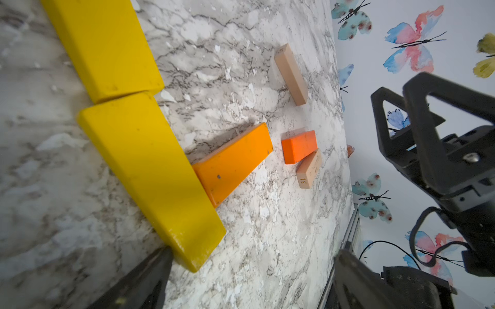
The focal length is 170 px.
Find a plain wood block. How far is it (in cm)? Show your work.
Position in the image: (286, 62)
Opposite edges: (280, 48), (304, 104)
Size in the image = sqrt((304 - 280)^2 + (104 - 48)^2) = 61 px
Actual size: about 8.2 cm
Depth = focal length * actual size / size in the image = 170 * 8.2 / 61 = 22.9 cm
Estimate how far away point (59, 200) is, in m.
0.070
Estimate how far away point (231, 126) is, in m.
0.154
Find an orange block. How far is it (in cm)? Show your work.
Position in the image: (224, 169)
Opposite edges: (225, 143), (247, 176)
Size in the image = sqrt((247 - 225)^2 + (176 - 143)^2) = 40 px
Actual size: about 3.1 cm
Depth = focal length * actual size / size in the image = 170 * 3.1 / 40 = 13.2 cm
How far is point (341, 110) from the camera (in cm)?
55.3
